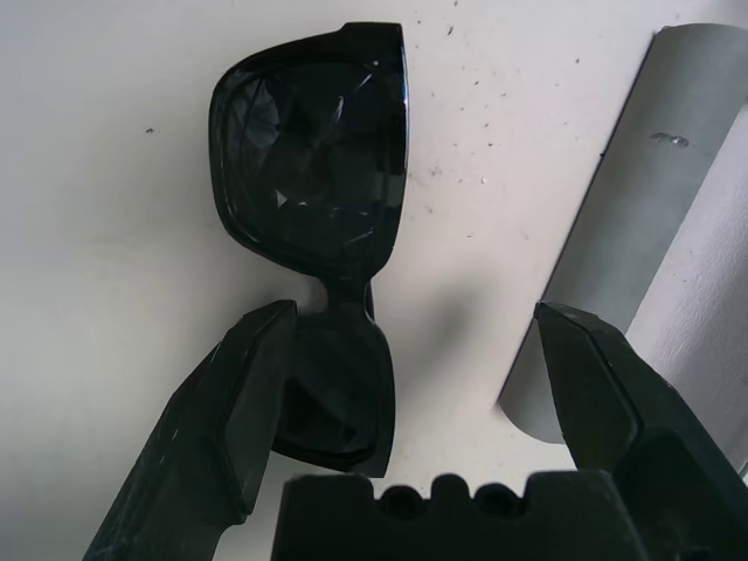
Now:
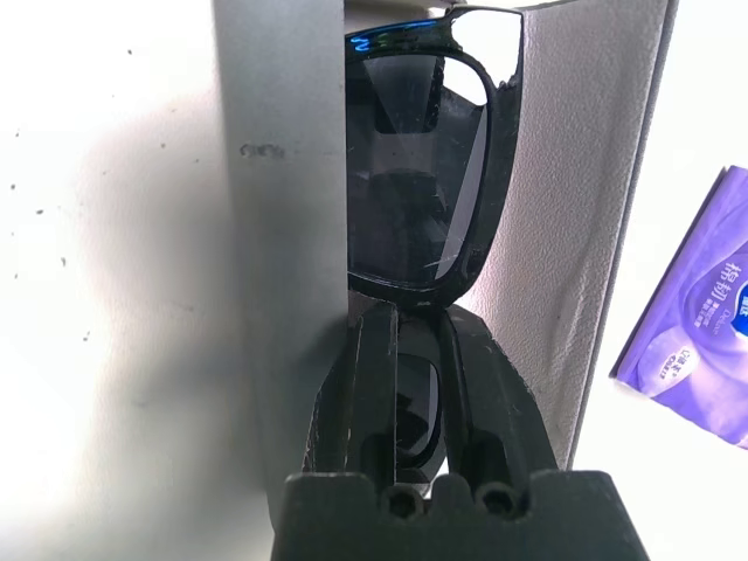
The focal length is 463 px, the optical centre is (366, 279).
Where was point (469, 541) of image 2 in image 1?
on the gripper
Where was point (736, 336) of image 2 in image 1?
out of view
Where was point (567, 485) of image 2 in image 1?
on the gripper
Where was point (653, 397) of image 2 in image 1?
out of view
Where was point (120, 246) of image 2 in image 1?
[524, 179]
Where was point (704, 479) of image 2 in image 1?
out of view
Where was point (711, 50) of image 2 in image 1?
out of view
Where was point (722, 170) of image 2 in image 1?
out of view
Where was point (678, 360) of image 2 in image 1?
out of view
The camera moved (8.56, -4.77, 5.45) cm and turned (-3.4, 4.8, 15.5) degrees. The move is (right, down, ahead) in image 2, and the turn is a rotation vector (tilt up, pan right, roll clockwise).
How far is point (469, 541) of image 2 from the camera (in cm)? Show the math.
Match in image 1: it moves with the camera, so can't triangulate
Estimated depth ~ 5.3 cm
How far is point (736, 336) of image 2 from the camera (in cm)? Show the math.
Match in image 1: out of view, so can't triangulate
Estimated depth ~ 19.6 cm
